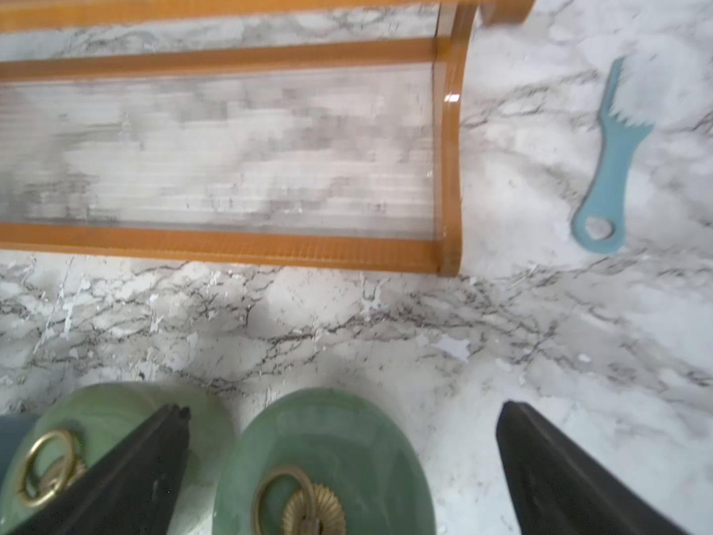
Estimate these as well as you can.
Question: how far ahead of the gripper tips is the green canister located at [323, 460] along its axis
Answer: 0.009 metres in the pointing direction.

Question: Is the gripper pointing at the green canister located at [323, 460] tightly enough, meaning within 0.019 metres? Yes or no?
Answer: No.

